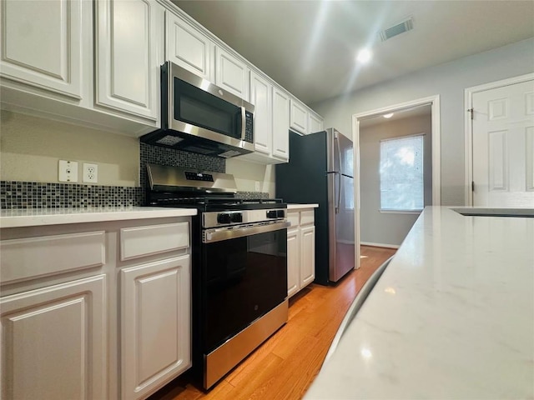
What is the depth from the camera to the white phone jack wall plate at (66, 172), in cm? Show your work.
Edge pixels: (67, 160), (67, 182)
Real size parallel to the image plane ≈ 11.9 cm
Size in pixels = 182 - 160 = 22 px
Focal length ≈ 230 px
Depth = focal length · real size / size in pixels = 230 · 11.9 / 22 = 124.4 cm
